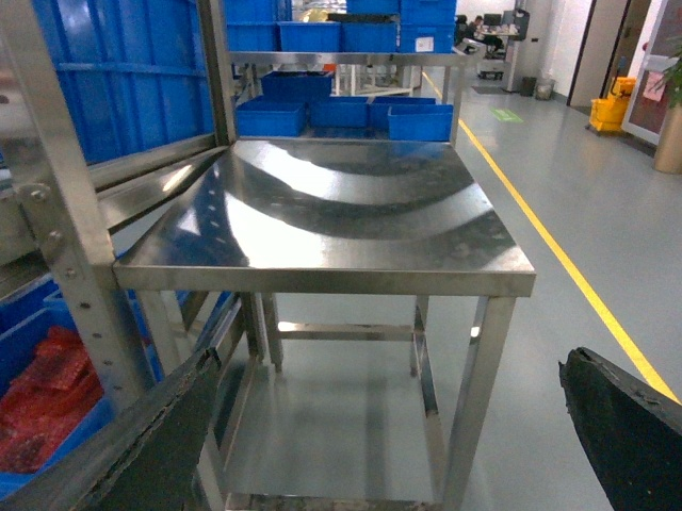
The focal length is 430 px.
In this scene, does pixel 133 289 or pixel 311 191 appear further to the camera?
pixel 311 191

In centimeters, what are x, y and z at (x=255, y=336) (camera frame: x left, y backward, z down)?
(30.1, -139.7, 23.4)

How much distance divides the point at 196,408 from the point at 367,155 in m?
0.955

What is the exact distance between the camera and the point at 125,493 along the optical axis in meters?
0.064

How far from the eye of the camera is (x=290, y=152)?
39.80 inches

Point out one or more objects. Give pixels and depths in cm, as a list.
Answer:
- steel table [341,224]: 66.9 cm

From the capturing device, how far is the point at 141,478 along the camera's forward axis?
6.9 centimetres

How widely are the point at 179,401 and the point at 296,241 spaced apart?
1.792 feet

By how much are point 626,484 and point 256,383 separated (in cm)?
144.7

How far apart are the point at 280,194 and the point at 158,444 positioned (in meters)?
0.733

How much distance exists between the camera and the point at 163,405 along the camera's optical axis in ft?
0.251

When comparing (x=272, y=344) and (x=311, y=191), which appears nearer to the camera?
(x=311, y=191)

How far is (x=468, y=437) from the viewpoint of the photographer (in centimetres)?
71.8

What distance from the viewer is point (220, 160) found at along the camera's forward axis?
0.960 m

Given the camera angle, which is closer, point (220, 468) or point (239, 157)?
point (220, 468)

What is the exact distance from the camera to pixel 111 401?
0.634m

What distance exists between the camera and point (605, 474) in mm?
87

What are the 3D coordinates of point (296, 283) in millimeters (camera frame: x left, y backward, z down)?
(66, -555, 24)
